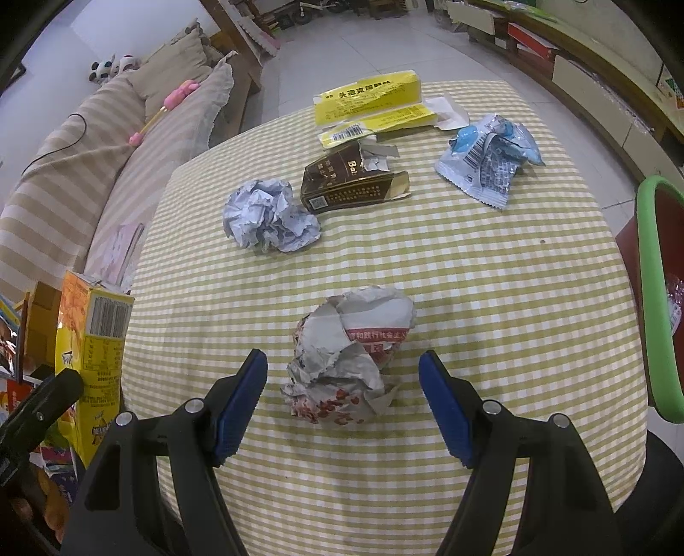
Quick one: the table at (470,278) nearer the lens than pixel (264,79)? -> Yes
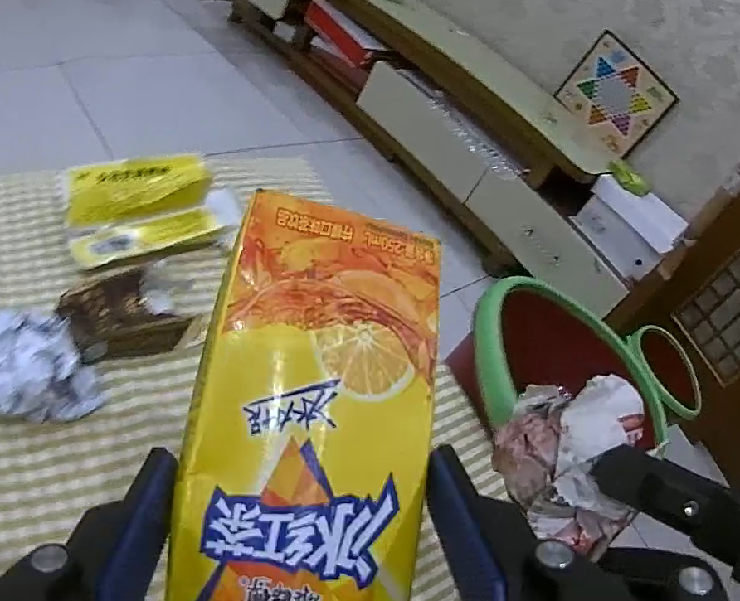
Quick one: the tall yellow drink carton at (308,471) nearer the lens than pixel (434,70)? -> Yes
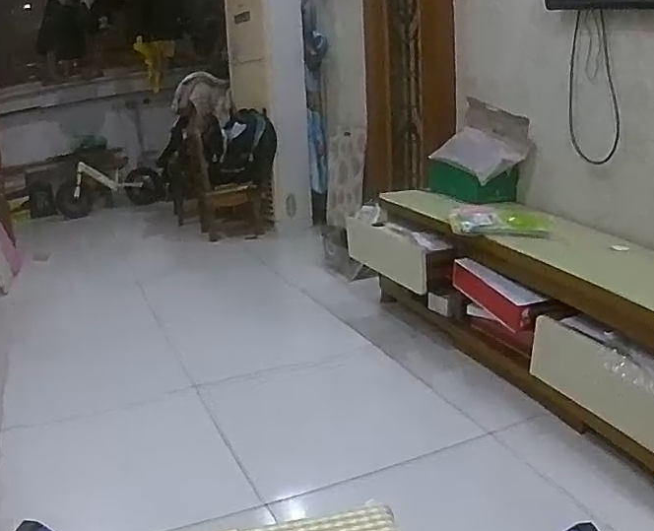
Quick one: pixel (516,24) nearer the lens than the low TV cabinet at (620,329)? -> No
